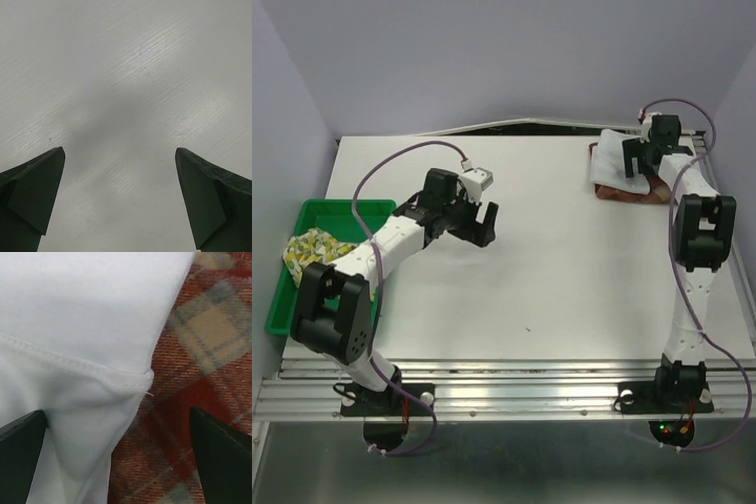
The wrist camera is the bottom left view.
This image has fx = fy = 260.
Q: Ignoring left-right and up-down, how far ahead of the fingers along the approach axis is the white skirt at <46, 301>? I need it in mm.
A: Around 30 mm
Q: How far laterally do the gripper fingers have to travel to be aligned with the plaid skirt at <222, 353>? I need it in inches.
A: 2.5 in to the right
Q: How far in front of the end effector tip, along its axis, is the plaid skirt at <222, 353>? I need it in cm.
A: Around 3.3 cm
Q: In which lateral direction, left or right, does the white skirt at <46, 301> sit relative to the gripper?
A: Left
